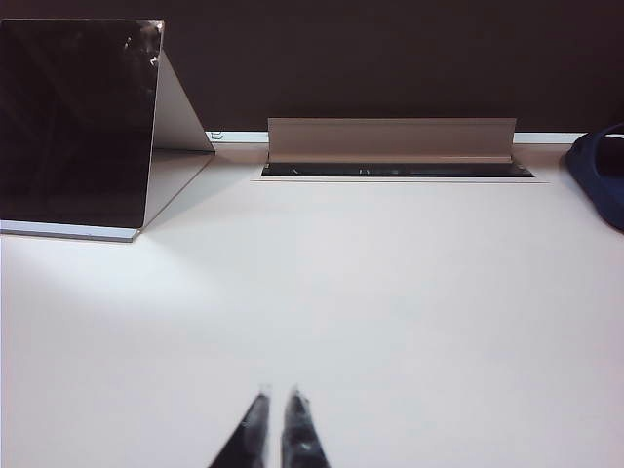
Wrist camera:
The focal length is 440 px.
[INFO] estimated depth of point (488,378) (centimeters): 30.1
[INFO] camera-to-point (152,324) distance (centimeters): 34.8
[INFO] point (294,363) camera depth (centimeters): 31.2
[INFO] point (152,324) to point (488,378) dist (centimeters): 25.1
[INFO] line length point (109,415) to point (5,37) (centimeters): 46.4
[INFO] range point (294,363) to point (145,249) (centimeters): 21.8
